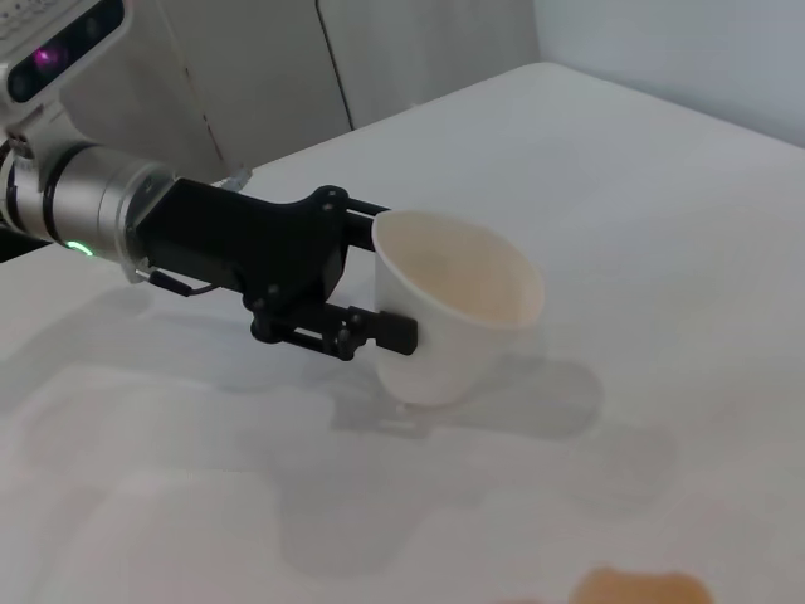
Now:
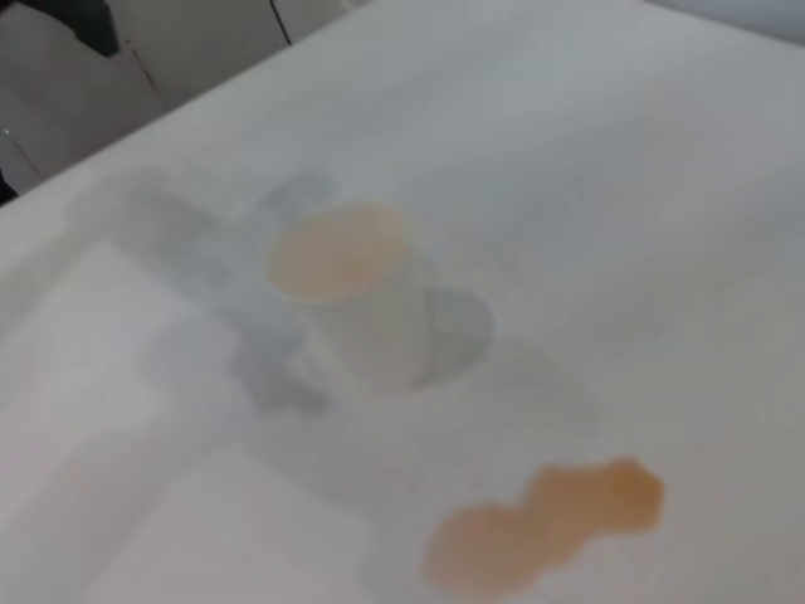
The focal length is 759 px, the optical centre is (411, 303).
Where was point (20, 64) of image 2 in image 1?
[98, 121]
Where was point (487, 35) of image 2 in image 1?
[558, 134]
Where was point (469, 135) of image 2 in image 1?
[533, 222]
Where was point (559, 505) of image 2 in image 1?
out of view
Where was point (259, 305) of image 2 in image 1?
[302, 359]
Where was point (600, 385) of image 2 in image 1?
[658, 485]
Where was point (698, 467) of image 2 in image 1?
[764, 585]
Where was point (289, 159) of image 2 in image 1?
hidden
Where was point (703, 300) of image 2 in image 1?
[774, 410]
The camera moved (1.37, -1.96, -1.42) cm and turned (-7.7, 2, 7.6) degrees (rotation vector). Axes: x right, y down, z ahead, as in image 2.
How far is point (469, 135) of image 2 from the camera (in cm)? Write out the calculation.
In image 1: (533, 222)
Lens distortion: small
With the camera's turn undone = (533, 222) rotated by (7.7, -2, -7.6) degrees = (490, 103)
Disparity in y = 103 - 135 = -32 px
Pixels from centre = 103 - 303 = -200 px
Depth = (focal length · move down - pixels from centre · move ahead) / disparity = (759 · (-1.96) - (-200) · (-1.42)) / (-32) = (-1487.64 - 284) / (-32) = -1771.64 / (-32) = 55.4 cm
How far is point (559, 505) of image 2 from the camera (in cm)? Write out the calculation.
In image 1: out of view, so can't triangulate
Depth by eye ≈ 32.7 cm
